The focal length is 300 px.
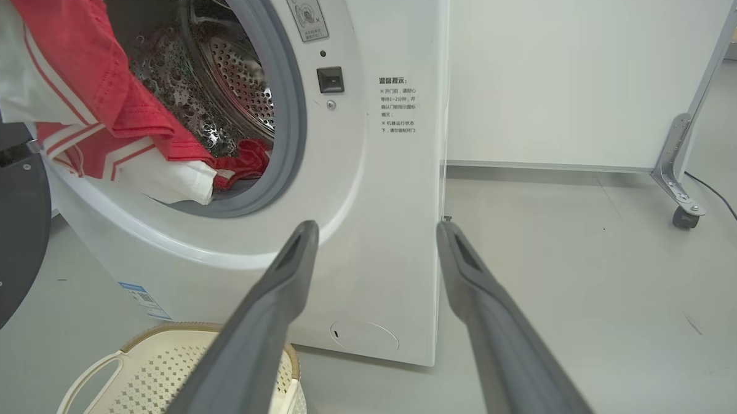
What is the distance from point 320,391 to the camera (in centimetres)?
47.3

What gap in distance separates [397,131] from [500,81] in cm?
62.7

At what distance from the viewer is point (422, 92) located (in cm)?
22.4

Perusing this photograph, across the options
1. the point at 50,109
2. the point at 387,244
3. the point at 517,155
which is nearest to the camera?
the point at 50,109

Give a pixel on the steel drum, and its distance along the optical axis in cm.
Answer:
[243, 80], 61.5 cm

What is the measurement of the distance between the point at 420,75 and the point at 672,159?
2.954ft

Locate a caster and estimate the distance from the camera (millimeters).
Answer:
[685, 218], 675 millimeters

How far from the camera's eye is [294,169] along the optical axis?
1.023 feet

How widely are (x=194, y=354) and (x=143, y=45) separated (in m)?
0.50

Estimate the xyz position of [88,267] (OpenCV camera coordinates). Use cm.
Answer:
(-74.4, 16.2, 77.6)

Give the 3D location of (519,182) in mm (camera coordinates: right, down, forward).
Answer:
(444, -74, 893)

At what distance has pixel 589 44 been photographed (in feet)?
2.12

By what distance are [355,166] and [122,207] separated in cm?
36.0

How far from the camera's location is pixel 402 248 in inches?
12.75

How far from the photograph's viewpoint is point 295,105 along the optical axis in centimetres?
26.8

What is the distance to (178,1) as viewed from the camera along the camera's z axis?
51.7 centimetres

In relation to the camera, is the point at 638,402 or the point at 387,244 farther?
the point at 638,402

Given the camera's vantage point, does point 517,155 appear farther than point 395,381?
Yes

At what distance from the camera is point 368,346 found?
1.518 ft
